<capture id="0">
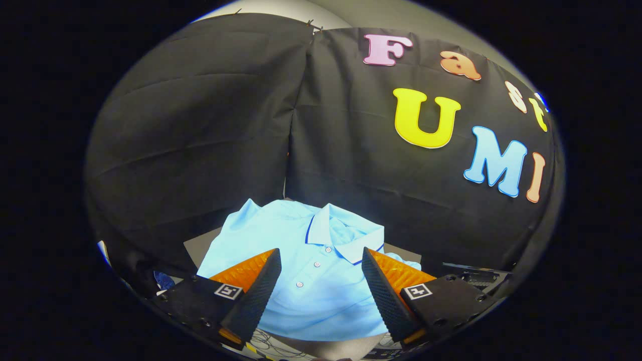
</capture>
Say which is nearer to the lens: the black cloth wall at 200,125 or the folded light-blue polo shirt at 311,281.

the folded light-blue polo shirt

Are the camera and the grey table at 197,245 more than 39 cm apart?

no

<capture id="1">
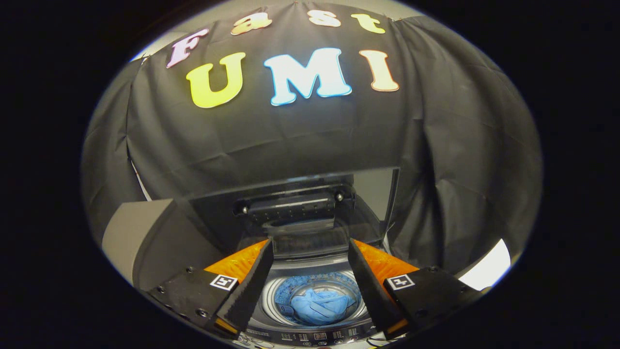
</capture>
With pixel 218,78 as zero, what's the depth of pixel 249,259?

around -37.2 cm

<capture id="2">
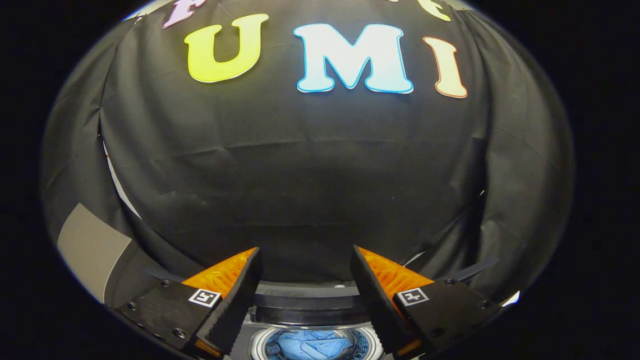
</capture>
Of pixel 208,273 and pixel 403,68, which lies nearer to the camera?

pixel 208,273

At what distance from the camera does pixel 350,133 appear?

around 52.8 cm

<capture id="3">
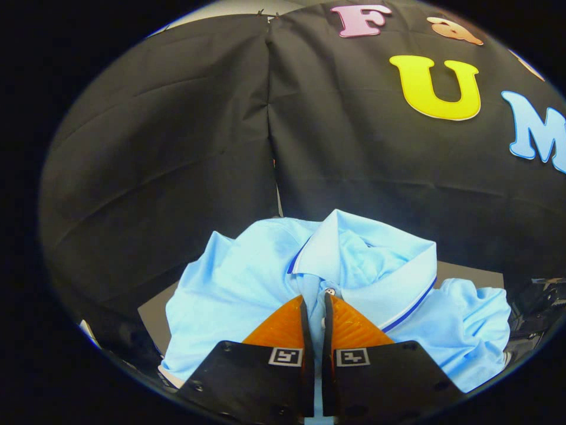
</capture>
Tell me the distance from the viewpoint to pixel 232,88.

around 53.1 cm

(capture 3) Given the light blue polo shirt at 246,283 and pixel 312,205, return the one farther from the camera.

pixel 312,205

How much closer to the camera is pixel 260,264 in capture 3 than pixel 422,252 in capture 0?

49.1 cm

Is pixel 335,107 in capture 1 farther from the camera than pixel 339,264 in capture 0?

yes

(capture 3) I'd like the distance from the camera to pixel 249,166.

around 64.5 cm

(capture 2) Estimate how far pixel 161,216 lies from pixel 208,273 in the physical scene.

around 81.6 cm

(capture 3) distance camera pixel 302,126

around 60.9 cm

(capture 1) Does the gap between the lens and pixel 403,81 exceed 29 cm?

yes

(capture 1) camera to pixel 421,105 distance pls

around 57.2 cm

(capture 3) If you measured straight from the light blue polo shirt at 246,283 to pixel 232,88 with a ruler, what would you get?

around 71.5 cm

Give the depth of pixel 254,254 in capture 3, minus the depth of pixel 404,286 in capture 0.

13.3 cm

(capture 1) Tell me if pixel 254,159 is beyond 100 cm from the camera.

no

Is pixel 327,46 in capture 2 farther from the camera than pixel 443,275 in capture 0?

no

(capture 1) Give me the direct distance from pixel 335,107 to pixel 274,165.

around 40.8 cm

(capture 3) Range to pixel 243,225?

around 68.7 cm

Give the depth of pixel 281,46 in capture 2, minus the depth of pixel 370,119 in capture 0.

-27.3 cm

